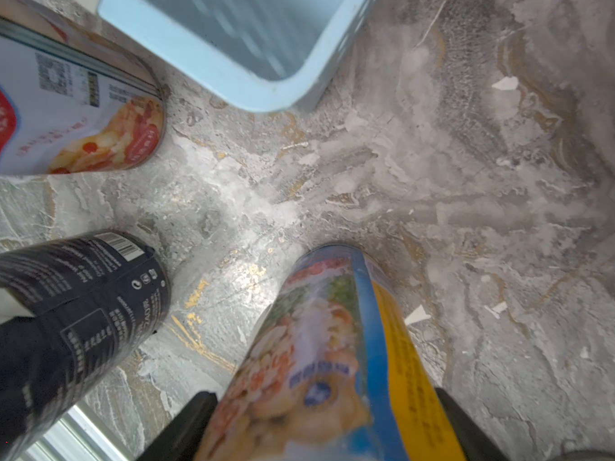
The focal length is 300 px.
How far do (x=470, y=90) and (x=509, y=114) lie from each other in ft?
0.081

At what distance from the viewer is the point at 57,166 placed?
0.137m

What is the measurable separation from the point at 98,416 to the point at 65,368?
0.433 ft

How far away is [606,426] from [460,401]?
0.308ft

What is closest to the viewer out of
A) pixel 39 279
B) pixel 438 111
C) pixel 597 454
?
pixel 39 279

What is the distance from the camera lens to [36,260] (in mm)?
141

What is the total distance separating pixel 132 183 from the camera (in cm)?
19.1

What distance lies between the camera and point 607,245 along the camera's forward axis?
0.548 ft

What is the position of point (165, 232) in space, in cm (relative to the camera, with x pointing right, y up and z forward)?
(-8.8, -0.1, 19.4)

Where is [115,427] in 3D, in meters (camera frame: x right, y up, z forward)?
(-0.137, -0.132, 0.224)

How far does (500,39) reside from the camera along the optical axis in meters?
0.155

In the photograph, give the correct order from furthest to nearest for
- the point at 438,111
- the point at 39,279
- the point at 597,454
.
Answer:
the point at 597,454
the point at 438,111
the point at 39,279

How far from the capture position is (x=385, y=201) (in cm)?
17.6

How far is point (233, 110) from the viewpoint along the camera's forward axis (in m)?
0.177

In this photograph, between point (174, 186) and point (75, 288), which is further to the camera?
point (174, 186)

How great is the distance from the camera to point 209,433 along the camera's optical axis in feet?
0.233

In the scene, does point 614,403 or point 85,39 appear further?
point 614,403

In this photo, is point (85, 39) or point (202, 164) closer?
point (85, 39)

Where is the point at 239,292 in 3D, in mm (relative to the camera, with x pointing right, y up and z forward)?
(-43, -36, 196)

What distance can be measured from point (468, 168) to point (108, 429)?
29.3 centimetres

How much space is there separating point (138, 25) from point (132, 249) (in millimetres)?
122

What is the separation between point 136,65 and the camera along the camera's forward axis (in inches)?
6.62

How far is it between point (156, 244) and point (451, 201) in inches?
7.16
